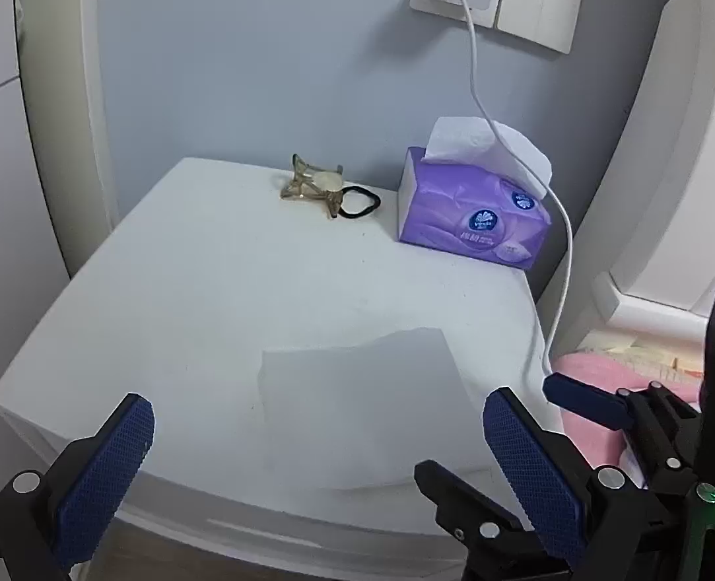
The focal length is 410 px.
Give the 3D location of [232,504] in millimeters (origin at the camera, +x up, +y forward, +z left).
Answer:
(-118, 194, 66)

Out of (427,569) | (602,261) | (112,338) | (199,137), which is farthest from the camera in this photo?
(199,137)

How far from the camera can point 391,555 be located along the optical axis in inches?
11.21

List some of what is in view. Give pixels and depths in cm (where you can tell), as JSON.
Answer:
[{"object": "white cable", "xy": [473, 70]}, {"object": "white table", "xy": [203, 282], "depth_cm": 28.9}, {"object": "flat tissue sheet", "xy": [361, 381], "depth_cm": 25.2}, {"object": "purple tissue pack", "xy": [473, 216], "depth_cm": 33.8}, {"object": "black hair tie", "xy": [361, 203]}]

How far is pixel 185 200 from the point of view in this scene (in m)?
0.362

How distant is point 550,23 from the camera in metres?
0.304

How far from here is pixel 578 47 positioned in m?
0.321

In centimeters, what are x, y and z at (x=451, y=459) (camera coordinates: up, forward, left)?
(-9.9, 22.2, -5.7)

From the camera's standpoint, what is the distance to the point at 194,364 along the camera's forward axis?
236 millimetres

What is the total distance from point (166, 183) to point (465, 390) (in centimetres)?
34.2

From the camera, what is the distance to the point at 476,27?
325 mm

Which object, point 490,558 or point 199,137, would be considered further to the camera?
point 199,137

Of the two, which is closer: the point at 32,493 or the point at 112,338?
the point at 32,493

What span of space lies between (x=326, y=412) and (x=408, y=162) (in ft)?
0.850

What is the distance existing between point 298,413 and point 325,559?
21.1 cm

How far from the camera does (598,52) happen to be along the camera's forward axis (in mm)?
319

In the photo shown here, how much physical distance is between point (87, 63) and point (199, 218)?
23.9 centimetres

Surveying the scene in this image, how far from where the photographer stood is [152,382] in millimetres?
219
